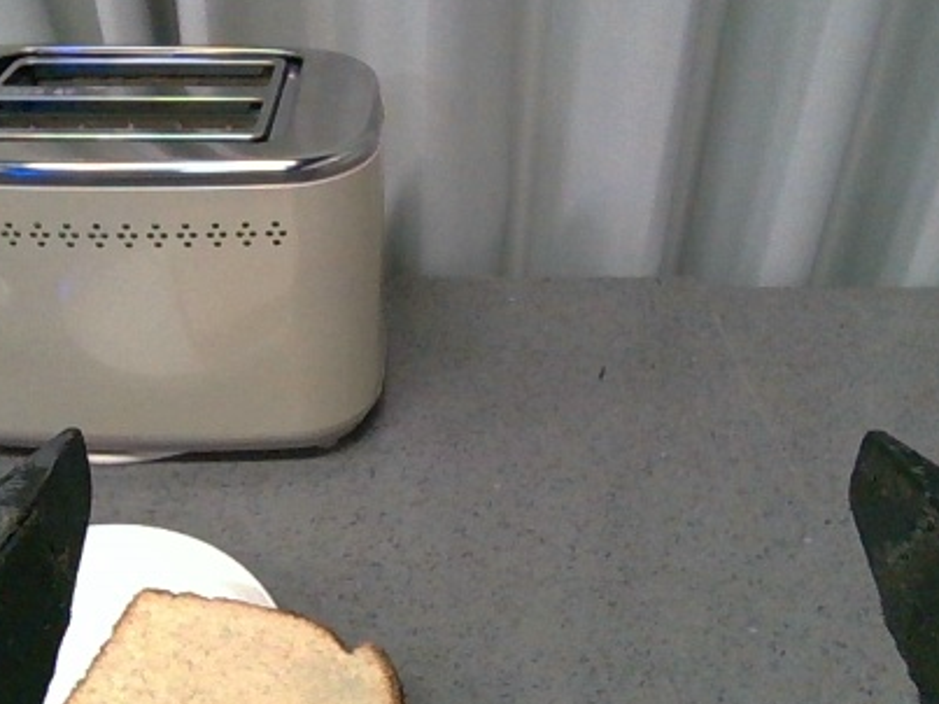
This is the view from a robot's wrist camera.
Does forward motion of 6 inches put the gripper's fingertips on the far side of the point level with the toaster?
[a] Yes
[b] No
Answer: b
In the camera view, which horizontal direction from the toaster is the gripper in?
[a] right
[b] left
Answer: a
would sliding the bread to the right take it further from the gripper?
[a] No
[b] Yes
Answer: a
To place the bread at the toaster, would a person move it down or up in the picture?
[a] down
[b] up
Answer: b
